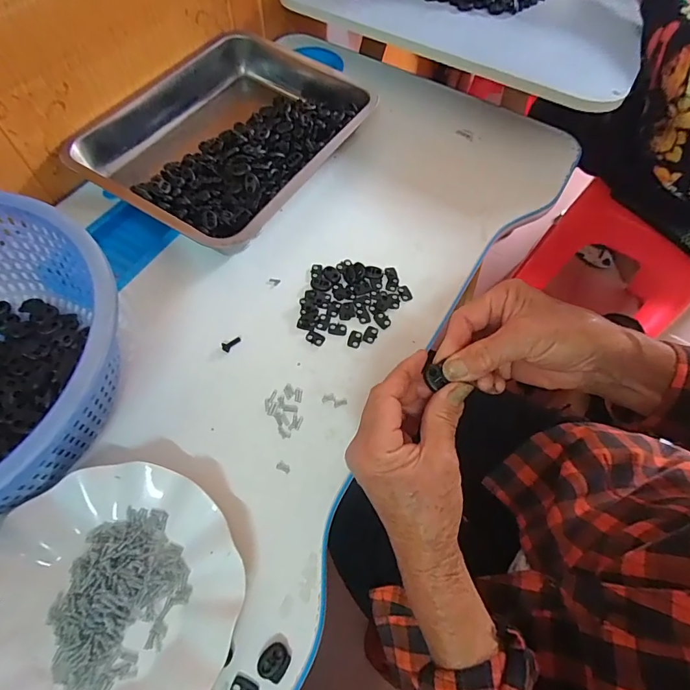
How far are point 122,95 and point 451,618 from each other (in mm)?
602

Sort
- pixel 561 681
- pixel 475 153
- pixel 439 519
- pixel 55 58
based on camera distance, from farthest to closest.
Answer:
pixel 475 153, pixel 55 58, pixel 561 681, pixel 439 519

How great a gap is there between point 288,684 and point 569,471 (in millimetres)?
316

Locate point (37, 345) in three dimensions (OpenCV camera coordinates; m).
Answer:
(-0.266, 0.001, 0.367)

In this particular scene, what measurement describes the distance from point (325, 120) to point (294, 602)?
500mm

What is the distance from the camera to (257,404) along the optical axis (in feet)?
1.236

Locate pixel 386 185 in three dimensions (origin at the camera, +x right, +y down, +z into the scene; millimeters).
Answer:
(51, -196, 523)

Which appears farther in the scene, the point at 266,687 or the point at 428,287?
the point at 428,287

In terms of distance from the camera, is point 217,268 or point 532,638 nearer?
point 532,638

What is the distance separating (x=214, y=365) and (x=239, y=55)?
1.496 feet

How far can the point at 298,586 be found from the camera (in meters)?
0.313

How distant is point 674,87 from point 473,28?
27.0 centimetres

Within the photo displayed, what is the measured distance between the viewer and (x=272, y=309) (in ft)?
1.406

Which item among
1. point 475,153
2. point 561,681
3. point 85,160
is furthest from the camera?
point 475,153

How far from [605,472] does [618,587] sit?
169mm

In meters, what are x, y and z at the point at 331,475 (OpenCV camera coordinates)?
(-0.012, 0.108, 0.353)

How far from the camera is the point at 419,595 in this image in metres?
0.266

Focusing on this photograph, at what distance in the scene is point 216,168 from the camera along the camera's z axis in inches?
18.50

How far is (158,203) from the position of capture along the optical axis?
16.93 inches

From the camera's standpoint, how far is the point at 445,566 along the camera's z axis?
269 mm

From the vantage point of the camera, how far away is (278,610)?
1.002 ft

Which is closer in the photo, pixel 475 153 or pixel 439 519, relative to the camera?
pixel 439 519

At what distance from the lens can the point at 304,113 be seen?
1.712ft
